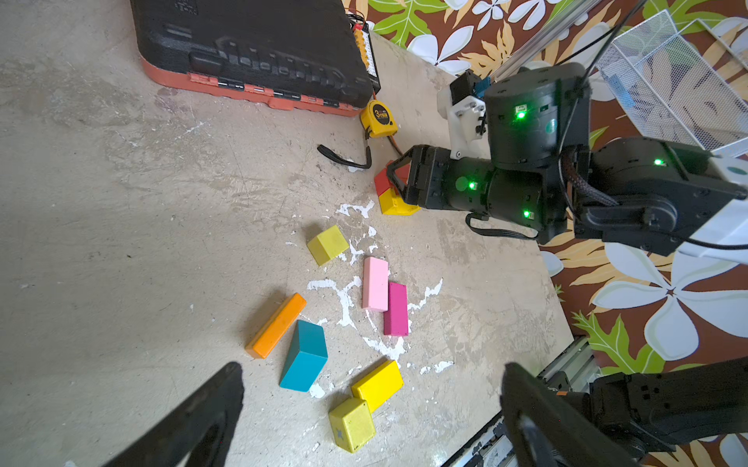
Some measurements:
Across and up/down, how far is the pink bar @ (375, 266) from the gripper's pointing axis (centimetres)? 1 to the right / 10 down
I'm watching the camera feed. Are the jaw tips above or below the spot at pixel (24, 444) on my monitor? above
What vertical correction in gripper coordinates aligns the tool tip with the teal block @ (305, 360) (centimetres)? 12 down
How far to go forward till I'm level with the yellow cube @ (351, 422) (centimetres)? 8
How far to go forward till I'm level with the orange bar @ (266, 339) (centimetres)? 10
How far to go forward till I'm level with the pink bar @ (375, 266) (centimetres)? 22
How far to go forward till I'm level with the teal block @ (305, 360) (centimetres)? 10
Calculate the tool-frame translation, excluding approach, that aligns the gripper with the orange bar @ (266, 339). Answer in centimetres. 9 to the left / 9 down
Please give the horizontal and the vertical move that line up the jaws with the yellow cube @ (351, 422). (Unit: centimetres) 2 to the left / 17 down
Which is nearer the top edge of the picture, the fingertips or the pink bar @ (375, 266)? the pink bar @ (375, 266)
